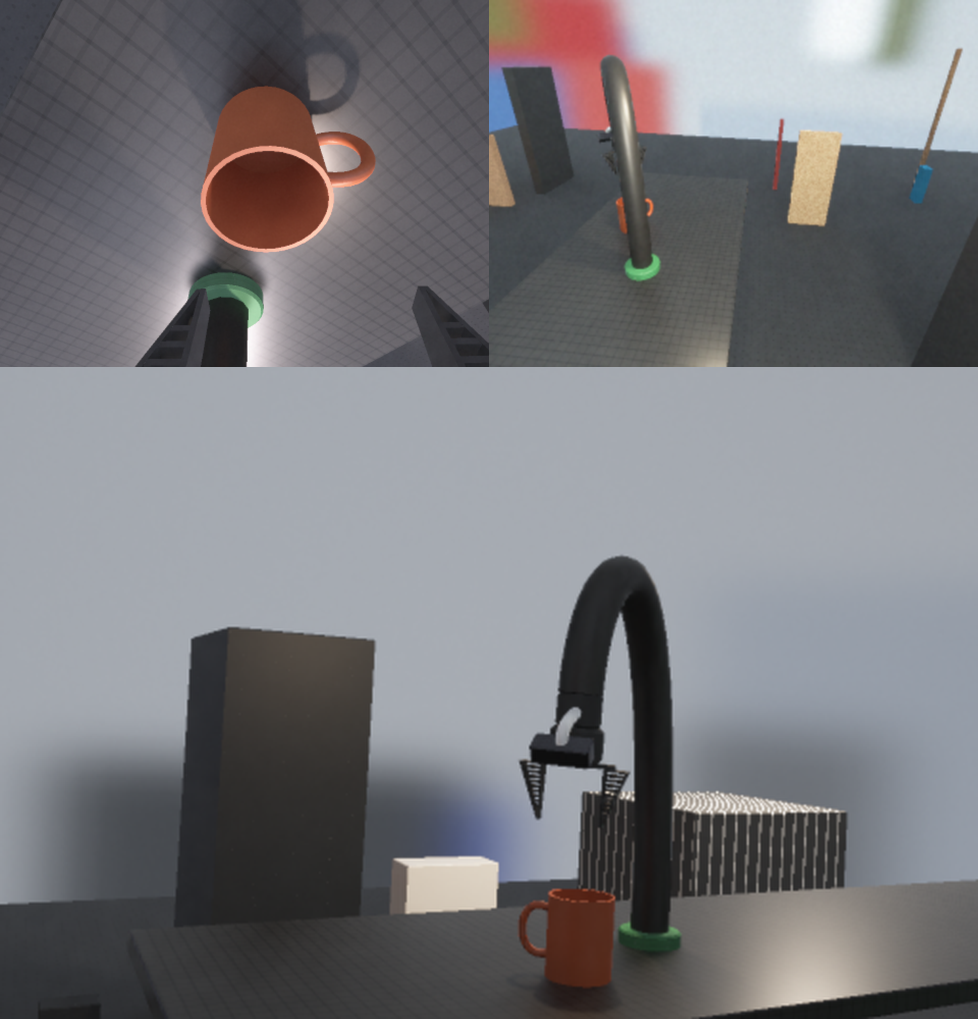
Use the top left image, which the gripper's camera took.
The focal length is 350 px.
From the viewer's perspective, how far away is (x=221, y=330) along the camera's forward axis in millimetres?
356

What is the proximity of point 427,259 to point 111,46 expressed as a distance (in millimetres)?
376

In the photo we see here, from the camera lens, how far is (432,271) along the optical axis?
0.388 m

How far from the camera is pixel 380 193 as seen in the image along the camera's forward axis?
32.8 centimetres

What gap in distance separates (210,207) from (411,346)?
2219 millimetres

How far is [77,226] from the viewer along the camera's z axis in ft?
1.193

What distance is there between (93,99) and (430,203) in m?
0.322

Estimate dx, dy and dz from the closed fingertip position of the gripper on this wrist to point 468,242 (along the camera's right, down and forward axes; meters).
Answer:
(0.224, 0.024, 0.238)

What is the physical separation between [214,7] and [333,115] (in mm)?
123

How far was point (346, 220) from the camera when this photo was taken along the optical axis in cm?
34.9

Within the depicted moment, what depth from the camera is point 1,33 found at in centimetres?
107.7

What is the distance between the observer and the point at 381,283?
40.2 centimetres

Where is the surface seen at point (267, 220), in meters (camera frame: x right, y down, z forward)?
(0.018, 0.028, 0.260)

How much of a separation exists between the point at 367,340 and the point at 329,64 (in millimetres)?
389

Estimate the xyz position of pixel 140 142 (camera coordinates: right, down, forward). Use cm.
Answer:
(-8.9, -3.6, 30.7)

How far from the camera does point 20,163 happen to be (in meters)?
0.323

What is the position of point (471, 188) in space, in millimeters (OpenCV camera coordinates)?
(223, 4, 321)

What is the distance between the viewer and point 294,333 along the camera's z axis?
1.516ft

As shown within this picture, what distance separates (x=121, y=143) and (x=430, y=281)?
1.226 feet
